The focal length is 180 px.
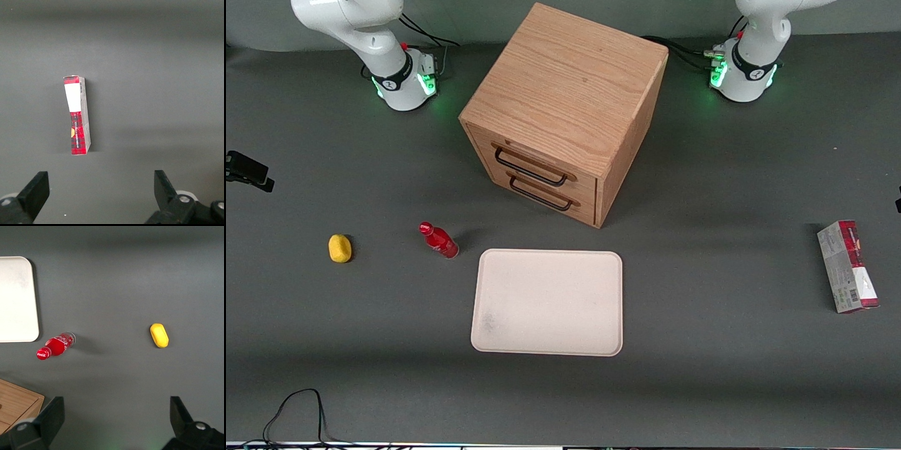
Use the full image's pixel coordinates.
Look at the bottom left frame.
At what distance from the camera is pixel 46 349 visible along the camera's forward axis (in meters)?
0.445

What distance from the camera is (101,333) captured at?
599mm

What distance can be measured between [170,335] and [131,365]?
163 mm

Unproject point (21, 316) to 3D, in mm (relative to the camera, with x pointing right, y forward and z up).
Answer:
(-295, 610, 71)

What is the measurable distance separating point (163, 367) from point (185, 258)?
356 millimetres

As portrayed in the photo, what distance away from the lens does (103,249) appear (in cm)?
55.1

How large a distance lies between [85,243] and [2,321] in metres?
0.371

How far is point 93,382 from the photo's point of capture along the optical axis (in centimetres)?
63.4

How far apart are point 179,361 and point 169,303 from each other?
20.0 cm

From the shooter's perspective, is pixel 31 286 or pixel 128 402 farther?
pixel 128 402

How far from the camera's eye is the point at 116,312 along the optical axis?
58.2 centimetres

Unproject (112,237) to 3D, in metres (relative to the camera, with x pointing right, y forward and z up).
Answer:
(0.003, 0.542, 0.306)

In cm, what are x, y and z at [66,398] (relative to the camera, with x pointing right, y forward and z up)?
(-16.1, 65.3, -21.6)

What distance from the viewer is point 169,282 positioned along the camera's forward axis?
1.810 ft

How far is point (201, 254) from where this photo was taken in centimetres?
52.9

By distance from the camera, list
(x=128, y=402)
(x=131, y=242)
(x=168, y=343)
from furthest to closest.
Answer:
(x=128, y=402) > (x=168, y=343) > (x=131, y=242)

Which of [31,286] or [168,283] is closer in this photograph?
[168,283]

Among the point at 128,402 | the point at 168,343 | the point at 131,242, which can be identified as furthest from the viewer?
the point at 128,402

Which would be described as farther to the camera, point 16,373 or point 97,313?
point 16,373

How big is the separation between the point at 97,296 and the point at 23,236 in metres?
0.283

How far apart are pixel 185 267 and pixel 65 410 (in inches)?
25.00

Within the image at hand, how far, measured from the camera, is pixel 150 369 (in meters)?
0.608

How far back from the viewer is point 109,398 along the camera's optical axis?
640 mm
